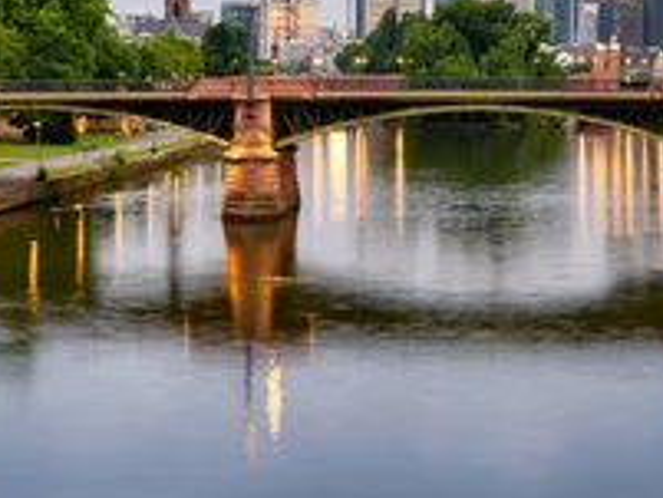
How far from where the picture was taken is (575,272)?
71478 mm

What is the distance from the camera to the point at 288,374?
48848 millimetres

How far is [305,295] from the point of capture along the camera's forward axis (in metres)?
65.0

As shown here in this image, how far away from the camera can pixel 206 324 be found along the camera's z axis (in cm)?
5789

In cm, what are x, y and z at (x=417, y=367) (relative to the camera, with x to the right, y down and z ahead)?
(282, 386, 4975)

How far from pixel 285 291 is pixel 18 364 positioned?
56.5 ft

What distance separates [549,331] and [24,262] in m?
29.7

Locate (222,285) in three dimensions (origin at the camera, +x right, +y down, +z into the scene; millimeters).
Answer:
(-4727, 1575, 67795)

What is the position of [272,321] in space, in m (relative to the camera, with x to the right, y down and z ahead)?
(-2.21, 2.75, 58.61)

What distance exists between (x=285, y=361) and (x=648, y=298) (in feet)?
62.8

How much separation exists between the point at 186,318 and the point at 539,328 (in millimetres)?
13602

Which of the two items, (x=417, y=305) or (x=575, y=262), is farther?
(x=575, y=262)

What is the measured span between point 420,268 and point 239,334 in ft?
63.2

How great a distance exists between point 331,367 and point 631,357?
10123 millimetres

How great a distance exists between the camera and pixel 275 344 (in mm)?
53961

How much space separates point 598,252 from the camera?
7881 centimetres

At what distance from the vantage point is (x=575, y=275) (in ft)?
231

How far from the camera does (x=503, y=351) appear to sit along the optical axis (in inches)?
2064

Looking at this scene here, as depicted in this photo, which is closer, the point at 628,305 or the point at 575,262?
the point at 628,305

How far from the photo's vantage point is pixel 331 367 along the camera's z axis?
49816 millimetres
